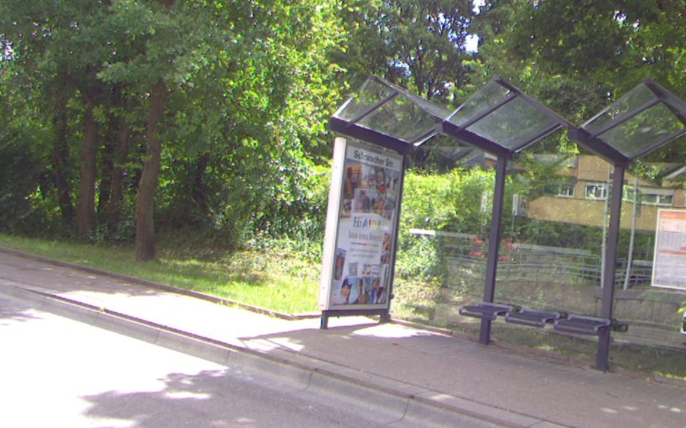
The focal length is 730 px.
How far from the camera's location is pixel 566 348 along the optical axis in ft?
32.9

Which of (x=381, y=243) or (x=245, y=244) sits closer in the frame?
(x=381, y=243)

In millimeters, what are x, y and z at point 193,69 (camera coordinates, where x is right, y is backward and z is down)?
(-2112, -10885, -1997)

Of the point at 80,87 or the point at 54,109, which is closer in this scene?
the point at 80,87

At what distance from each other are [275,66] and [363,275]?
243 inches

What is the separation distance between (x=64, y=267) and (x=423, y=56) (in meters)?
21.9

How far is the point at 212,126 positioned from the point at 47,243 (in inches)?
230

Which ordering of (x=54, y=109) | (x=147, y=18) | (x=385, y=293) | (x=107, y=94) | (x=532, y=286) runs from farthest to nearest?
(x=54, y=109), (x=107, y=94), (x=532, y=286), (x=147, y=18), (x=385, y=293)

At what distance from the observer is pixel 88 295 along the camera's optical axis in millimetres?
9261

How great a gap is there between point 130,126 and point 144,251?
4.03 metres

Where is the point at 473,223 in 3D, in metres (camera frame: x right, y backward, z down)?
(2.77, -15.24, 0.20)

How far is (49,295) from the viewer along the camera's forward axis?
895 centimetres

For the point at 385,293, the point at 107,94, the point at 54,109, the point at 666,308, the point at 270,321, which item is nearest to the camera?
the point at 270,321

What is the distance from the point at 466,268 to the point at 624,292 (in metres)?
3.25

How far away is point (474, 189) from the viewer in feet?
56.3

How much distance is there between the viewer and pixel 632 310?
35.8 feet

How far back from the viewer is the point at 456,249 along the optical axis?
1460cm

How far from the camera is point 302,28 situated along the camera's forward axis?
42.4 ft

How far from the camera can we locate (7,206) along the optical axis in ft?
54.7

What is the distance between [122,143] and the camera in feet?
58.9

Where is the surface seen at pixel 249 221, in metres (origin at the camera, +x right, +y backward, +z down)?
(-2.17, -17.92, 0.18)

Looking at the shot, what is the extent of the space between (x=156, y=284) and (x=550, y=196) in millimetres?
8481

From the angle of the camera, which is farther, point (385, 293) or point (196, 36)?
point (196, 36)
